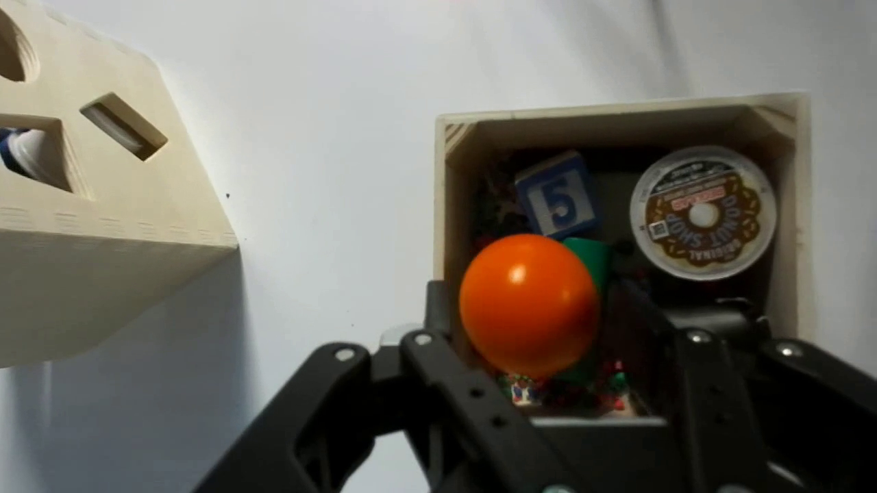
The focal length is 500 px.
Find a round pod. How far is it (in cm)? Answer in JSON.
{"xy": [704, 212], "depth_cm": 18.2}
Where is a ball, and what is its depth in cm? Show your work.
Position in the image: (529, 305)
Edges: (520, 377), (539, 235)
Apparent span = √((539 − 520)² + (377 − 235)²) = 143 px
Physical span ≈ 4.9 cm
Depth = focal length × physical span ÷ apparent span = 500 × 4.9 ÷ 143 = 17.1 cm
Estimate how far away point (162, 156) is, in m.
0.274
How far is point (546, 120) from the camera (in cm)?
19.1
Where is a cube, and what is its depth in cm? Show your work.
Position in the image: (558, 196)
Edges: (543, 161), (572, 234)
Apparent span = √((572 − 543)² + (234 − 161)²) = 79 px
Physical span ≈ 3.3 cm
Depth = focal length × physical span ÷ apparent span = 500 × 3.3 ÷ 79 = 20.9 cm
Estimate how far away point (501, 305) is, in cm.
16.4
